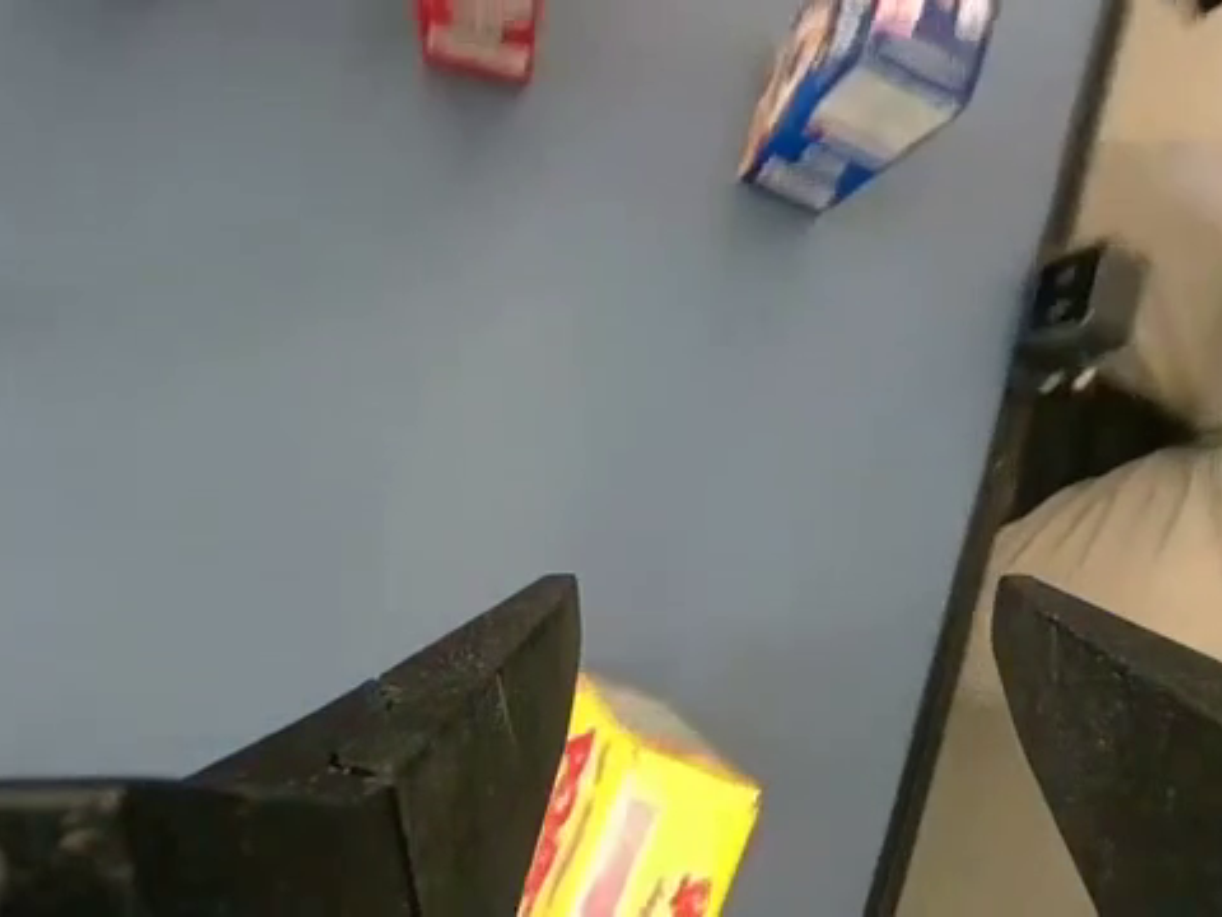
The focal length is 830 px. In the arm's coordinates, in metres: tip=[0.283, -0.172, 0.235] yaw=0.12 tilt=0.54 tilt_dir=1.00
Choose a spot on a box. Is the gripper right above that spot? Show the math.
Box: pixel (879, 59)
Where the gripper would land: (528, 545)
Error right in the image ≈ 0.090 m
Error up in the image ≈ 0.156 m
Image right, in the arm's axes = (cos(yaw), sin(yaw)) = (cos(0.12), sin(0.12)) = (0.993, 0.120)
Image up, in the arm's axes = (-sin(yaw), cos(yaw)) = (-0.120, 0.993)
Move = error right × image right + error up × image up = 0.090 × (0.993, 0.120) + 0.156 × (-0.120, 0.993) = (0.071, 0.166) m
Goal = tip + move = (0.283, -0.172) + (0.071, 0.166) = (0.354, -0.006) m
Length of the move = √(0.071² + 0.166²) = 0.181 m
Lined up (within 0.02 m)? 0.181 ≥ 0.02, so no
